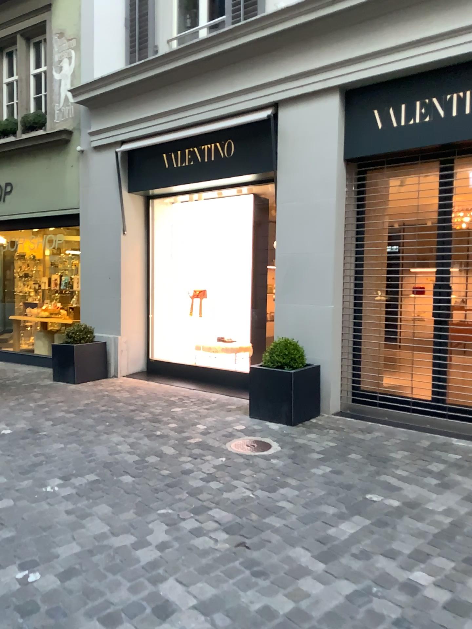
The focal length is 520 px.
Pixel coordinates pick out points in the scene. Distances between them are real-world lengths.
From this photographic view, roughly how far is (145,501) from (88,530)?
16.7 inches

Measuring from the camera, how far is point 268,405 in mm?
4875

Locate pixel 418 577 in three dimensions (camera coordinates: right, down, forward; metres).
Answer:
(0.81, 1.19, 2.30)

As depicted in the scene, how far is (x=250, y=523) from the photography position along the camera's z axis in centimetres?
280

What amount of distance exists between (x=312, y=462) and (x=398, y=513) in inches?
35.7

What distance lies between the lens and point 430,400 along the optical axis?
15.5 feet

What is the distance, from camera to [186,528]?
2742 millimetres

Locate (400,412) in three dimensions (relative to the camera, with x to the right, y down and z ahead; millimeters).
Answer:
(1526, 969, 4793)

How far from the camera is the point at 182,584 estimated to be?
225 cm

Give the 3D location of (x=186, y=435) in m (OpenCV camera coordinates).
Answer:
(-0.41, 1.08, 4.40)

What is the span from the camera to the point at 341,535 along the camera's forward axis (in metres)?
2.66

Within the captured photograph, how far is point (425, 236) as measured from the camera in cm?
469

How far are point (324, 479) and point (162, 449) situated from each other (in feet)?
4.26

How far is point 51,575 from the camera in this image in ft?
7.65

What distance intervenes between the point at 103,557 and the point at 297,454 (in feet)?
5.91

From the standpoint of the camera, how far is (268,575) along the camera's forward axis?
7.63ft
